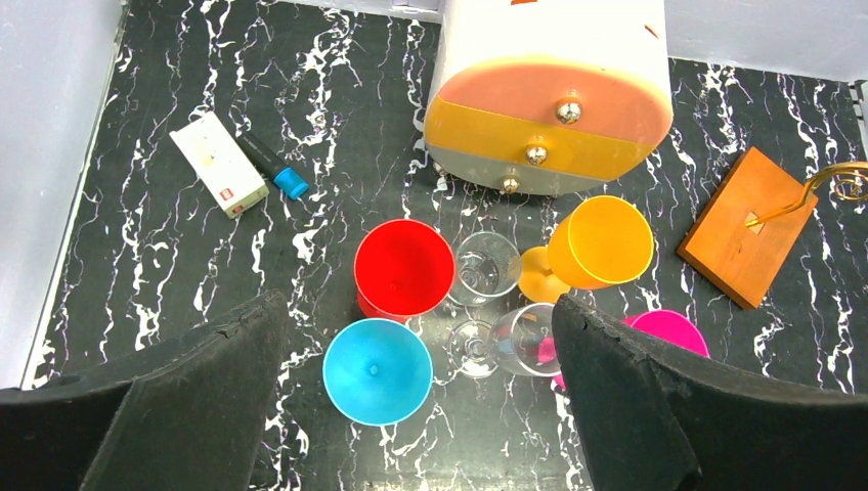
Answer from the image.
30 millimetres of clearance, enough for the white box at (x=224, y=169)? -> No.
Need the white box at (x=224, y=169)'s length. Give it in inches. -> That's around 4.7 inches.
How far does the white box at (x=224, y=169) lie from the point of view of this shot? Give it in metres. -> Its depth is about 0.500 metres.
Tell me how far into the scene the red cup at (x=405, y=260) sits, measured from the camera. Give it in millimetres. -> Approximately 433 millimetres.
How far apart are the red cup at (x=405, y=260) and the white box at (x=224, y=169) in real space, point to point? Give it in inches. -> Roughly 9.5 inches in a straight line.
